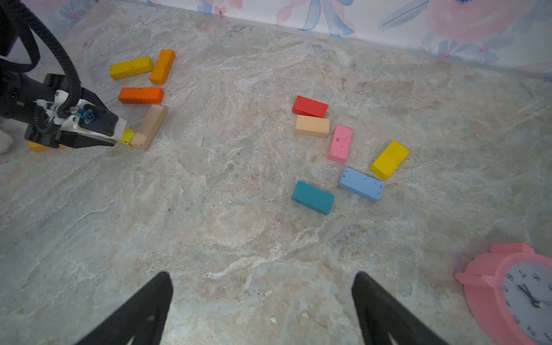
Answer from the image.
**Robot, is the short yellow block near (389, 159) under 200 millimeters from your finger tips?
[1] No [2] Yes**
[1]

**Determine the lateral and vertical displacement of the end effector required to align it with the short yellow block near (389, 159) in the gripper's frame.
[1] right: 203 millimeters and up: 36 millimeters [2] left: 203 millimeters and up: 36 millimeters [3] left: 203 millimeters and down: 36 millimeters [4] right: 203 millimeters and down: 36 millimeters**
[4]

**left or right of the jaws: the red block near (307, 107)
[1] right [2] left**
[1]

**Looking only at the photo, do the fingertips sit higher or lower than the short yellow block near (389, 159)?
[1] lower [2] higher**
[1]

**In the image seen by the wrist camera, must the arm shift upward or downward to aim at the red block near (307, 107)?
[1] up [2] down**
[1]

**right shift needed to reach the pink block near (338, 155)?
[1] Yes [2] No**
[1]

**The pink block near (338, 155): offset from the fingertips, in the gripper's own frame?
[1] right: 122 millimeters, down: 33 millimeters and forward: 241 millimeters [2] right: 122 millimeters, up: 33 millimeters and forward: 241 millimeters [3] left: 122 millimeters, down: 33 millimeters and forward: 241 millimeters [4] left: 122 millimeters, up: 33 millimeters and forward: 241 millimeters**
[1]

